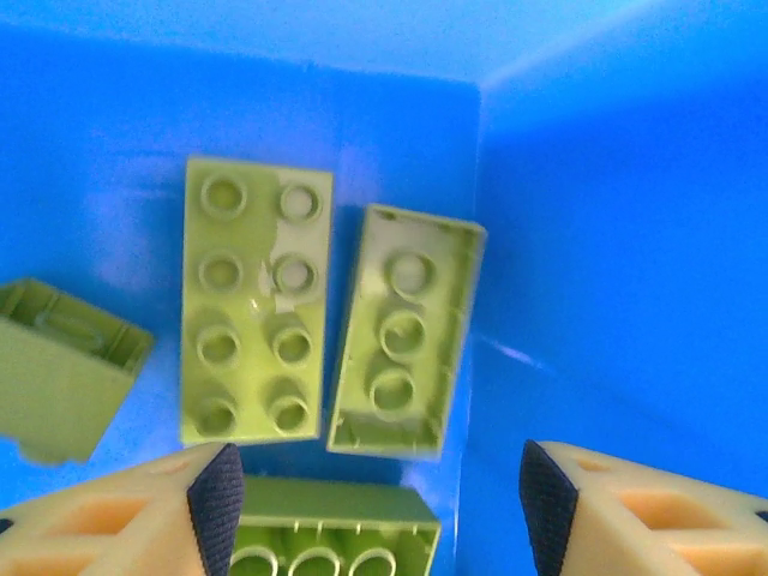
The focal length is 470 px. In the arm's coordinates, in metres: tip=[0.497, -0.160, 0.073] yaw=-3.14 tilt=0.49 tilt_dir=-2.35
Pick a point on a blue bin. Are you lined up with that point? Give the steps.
Blue bin: pixel (601, 240)
Spot straight below the gripper: (332, 406)
Gap right in the image ≈ 0.050 m
Gap up in the image ≈ 0.045 m
Image right, in the arm's axes = (cos(yaw), sin(yaw)) = (cos(-3.14), sin(-3.14)) = (-1.000, -0.002)
Image up, in the arm's axes = (-sin(yaw), cos(yaw)) = (0.002, -1.000)
Move = gap right · image right + gap up · image up = 0.050 · (-1.000, -0.002) + 0.045 · (0.002, -1.000) = (-0.050, -0.045) m
New position = tip + move = (0.497, -0.160) + (-0.050, -0.045) = (0.447, -0.205) m
Distance to move = √((-0.050)² + (-0.045)²) = 0.067 m
Lined up (within 0.02 m)? 0.067 ≥ 0.02, so no
